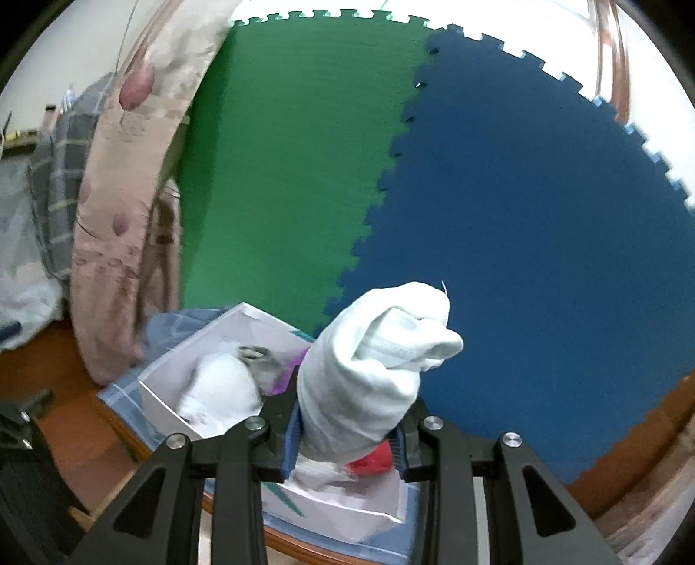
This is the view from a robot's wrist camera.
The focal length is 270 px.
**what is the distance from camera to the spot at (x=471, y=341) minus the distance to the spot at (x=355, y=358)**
0.417 m

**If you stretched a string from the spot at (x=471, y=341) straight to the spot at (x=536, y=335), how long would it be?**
0.146 m

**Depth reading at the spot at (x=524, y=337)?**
0.452 m

